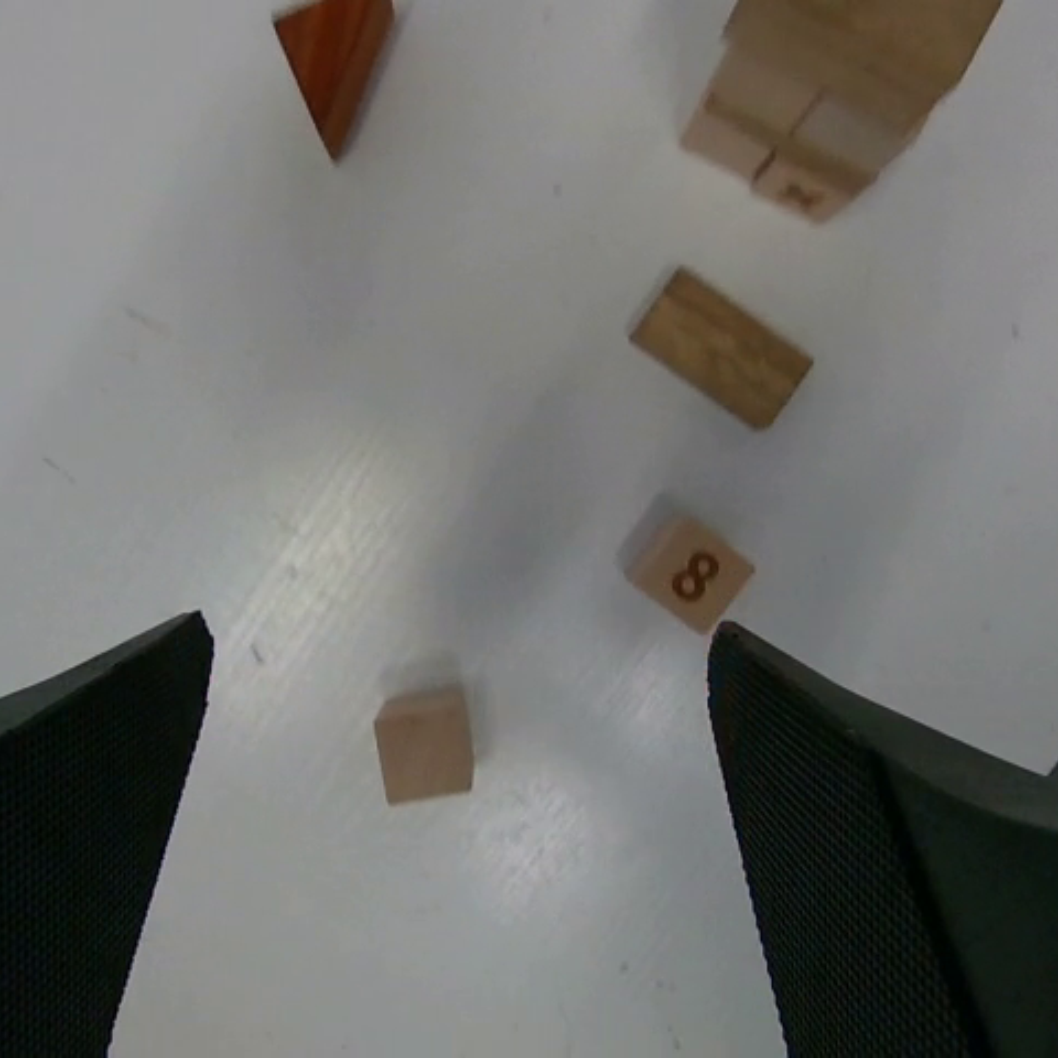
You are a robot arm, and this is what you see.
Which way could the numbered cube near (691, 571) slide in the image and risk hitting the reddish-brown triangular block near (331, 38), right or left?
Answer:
Left.
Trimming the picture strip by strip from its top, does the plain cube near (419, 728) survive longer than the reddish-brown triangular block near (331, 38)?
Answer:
Yes.
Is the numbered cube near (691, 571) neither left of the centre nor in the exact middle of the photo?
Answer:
Yes.
